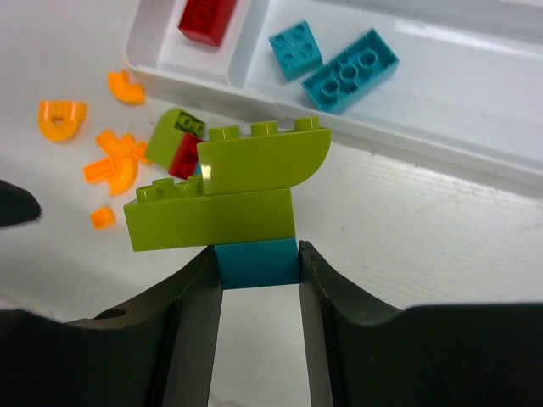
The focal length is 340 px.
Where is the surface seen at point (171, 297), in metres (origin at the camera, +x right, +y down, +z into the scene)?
(-0.026, 0.023, 0.085)

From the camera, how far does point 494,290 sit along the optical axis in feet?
0.78

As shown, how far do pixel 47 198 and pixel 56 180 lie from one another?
0.02 metres

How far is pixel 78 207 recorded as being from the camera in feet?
1.04

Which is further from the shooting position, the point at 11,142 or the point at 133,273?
the point at 11,142

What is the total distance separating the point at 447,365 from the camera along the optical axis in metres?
0.03

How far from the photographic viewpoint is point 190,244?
5.03 inches

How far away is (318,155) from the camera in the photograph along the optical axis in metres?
0.12

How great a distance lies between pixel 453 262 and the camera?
0.24 metres

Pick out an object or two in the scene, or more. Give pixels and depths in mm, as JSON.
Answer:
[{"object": "table", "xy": [424, 229], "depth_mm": 249}, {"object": "teal brick", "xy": [257, 259], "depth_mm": 128}, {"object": "white tray", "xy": [441, 149], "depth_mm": 228}]

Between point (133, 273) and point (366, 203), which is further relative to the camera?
point (133, 273)

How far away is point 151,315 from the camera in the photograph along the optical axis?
0.235 feet

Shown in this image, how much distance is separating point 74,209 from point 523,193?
1.241 feet

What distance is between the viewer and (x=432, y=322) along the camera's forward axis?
0.03 m

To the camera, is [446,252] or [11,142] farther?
[11,142]

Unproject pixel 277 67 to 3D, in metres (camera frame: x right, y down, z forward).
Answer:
(0.004, -0.113, 0.274)

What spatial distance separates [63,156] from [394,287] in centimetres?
32.4

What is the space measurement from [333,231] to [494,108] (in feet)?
0.48
